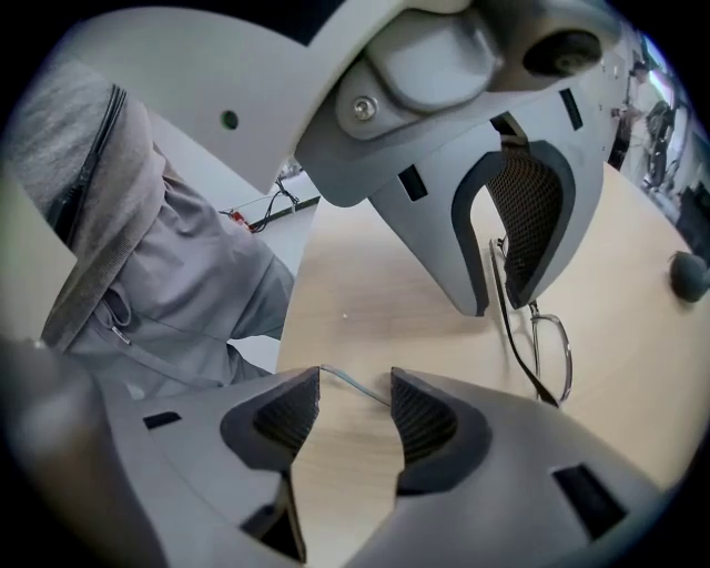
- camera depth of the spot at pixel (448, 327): 11 cm.
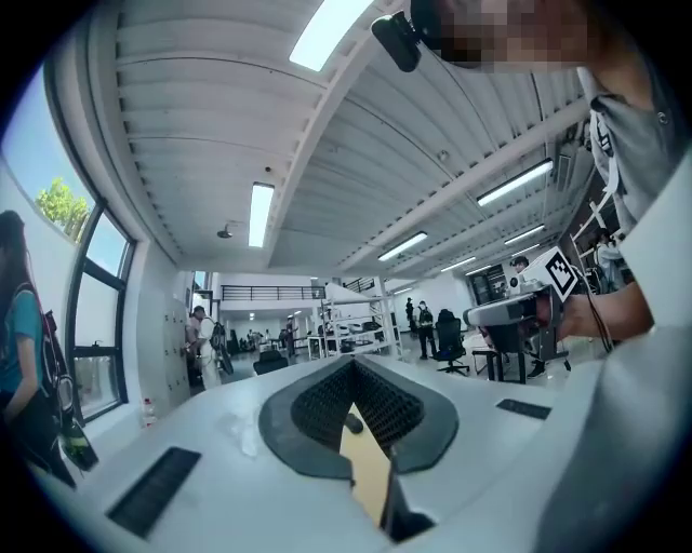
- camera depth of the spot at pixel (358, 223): 265 cm.
